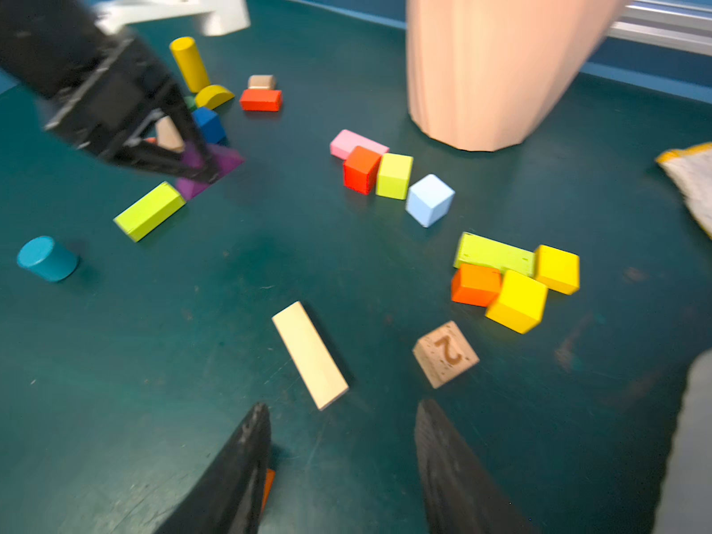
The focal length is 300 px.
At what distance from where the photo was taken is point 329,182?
1.106 feet

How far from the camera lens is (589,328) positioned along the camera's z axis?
0.858ft

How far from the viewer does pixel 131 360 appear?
0.791 feet

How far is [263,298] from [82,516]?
176mm

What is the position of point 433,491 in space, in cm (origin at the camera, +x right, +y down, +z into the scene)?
(2.1, 5.8, 8.8)

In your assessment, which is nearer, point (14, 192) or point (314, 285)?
point (314, 285)

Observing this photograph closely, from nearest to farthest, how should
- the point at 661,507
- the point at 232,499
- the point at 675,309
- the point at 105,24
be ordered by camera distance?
the point at 232,499
the point at 105,24
the point at 661,507
the point at 675,309

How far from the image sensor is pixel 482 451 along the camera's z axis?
0.717 ft

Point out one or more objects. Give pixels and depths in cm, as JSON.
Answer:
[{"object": "lime oblong block", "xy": [149, 209], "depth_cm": 29.7}]

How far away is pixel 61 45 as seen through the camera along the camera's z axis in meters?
0.136

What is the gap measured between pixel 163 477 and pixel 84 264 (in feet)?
0.693

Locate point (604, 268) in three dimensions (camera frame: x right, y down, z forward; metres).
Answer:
(0.225, 0.000, 0.288)

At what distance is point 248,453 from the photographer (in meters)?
0.079

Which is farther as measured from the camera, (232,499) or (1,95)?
(1,95)

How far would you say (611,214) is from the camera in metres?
0.318

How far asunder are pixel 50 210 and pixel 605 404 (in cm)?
55.5

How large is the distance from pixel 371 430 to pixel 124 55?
10.41 inches

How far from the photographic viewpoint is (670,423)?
22.9 cm
